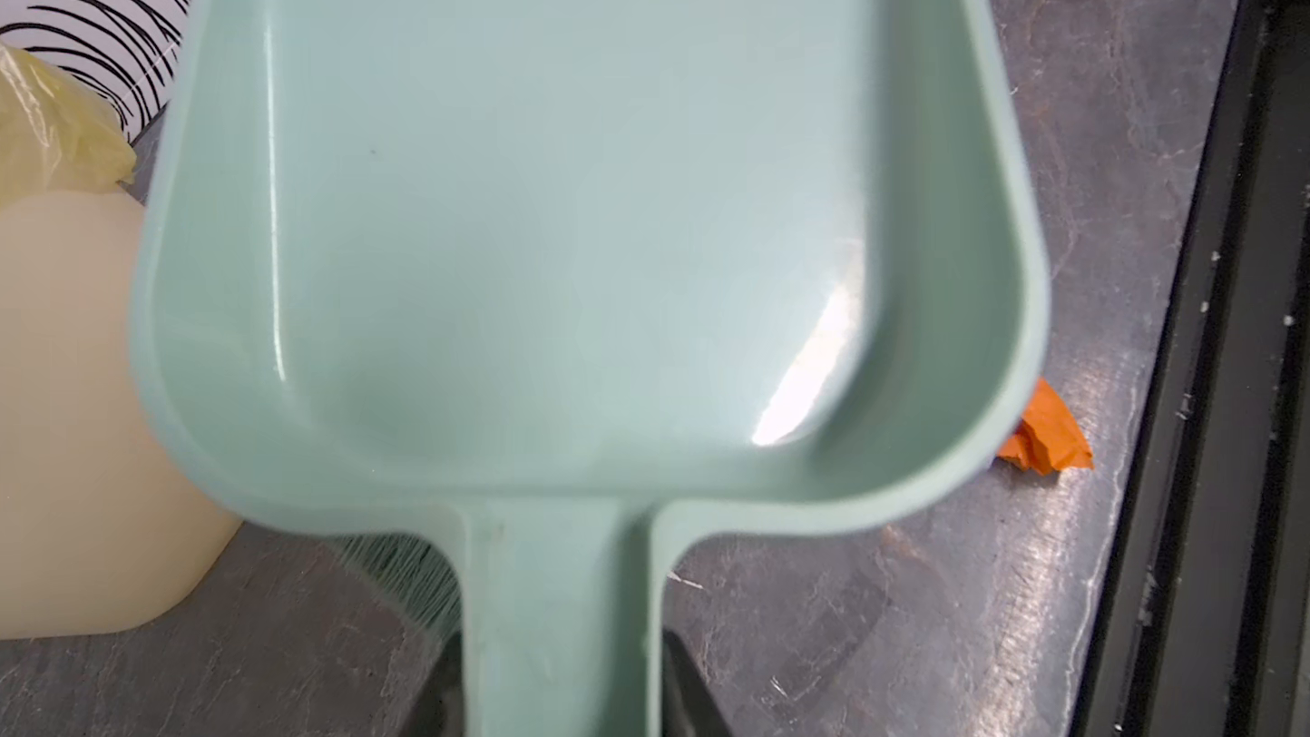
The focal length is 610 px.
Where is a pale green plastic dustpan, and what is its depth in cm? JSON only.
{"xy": [593, 265], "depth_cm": 11.9}
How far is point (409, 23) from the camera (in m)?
0.130
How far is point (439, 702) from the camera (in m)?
0.070
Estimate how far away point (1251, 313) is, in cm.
28.8
